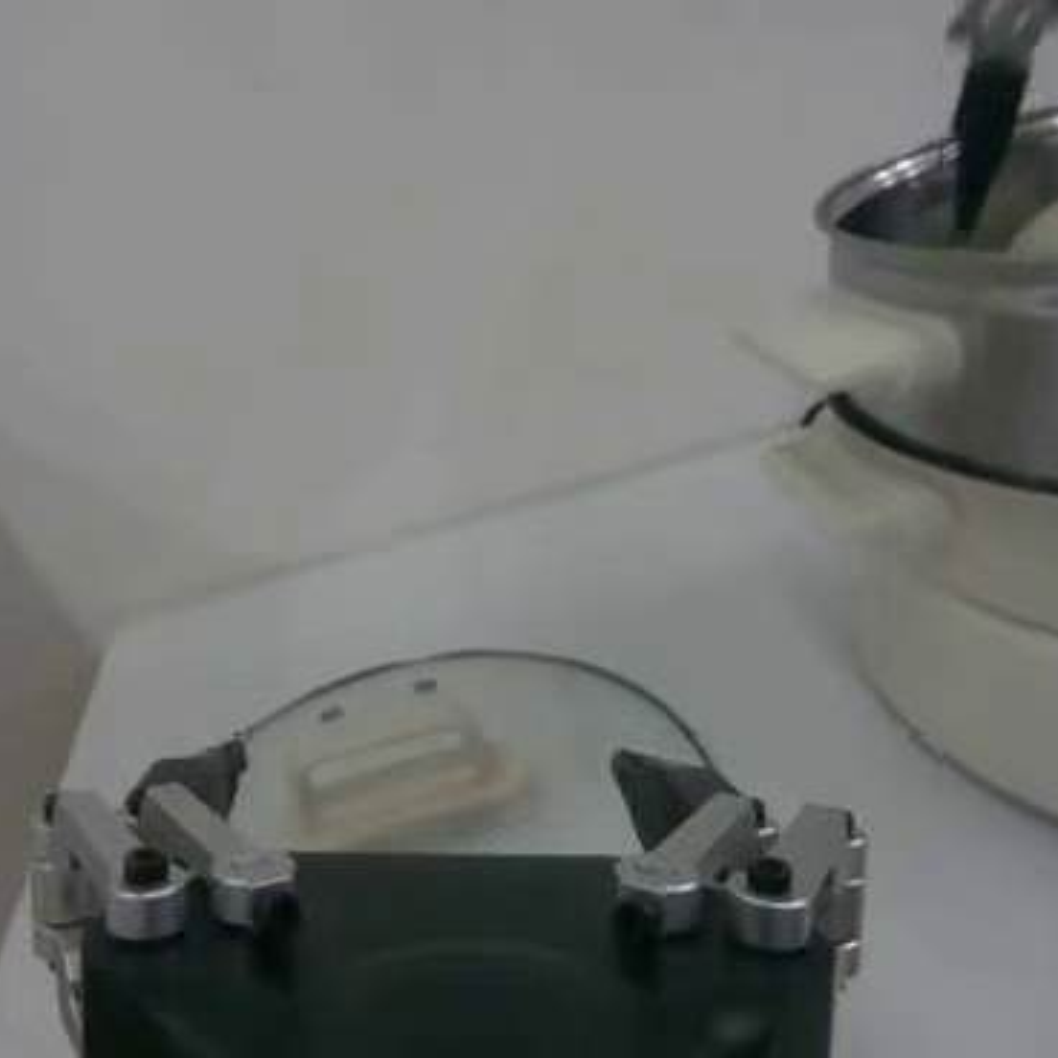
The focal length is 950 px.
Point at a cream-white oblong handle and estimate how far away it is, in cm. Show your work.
Pixel: (872, 507)
Opposite edges: (829, 532), (872, 464)
Span in the image = √((872 − 829)² + (532 − 464)²) = 80 px
Physical span ≈ 3.2 cm
Depth = focal length × physical span / span in the image = 950 × 3.2 / 80 = 38.0 cm
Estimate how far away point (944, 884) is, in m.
0.350
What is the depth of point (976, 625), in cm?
34.8
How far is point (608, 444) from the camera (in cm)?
70.0
